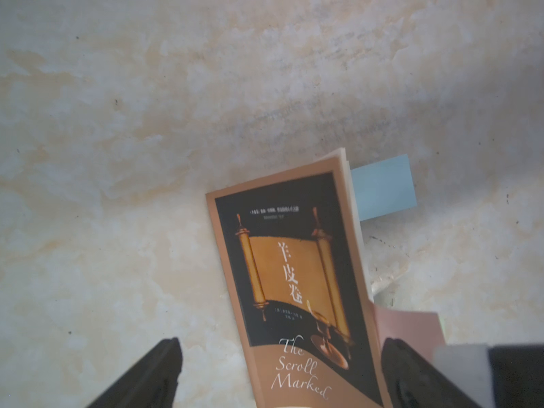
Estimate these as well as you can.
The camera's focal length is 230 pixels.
If a radar at the camera scanned the scene, which of the book or the pale blue-green sticky note would give the longer echo delay? Answer in JSON.
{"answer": "the pale blue-green sticky note"}

First claim: the book is not nearer the camera than the pale blue-green sticky note. Second claim: the pale blue-green sticky note is not nearer the camera than the book. Which is mistaken, the first claim or the second claim? Answer in JSON.
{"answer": "the first claim"}

Which way, right or left in the camera's view, would the book move if kicked on the side turned away from the pale blue-green sticky note? Answer in JSON.
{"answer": "right"}

To keep the book from colliding with the pale blue-green sticky note, which sideways direction in the image should it not be moved, right or left? Answer in JSON.
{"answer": "right"}

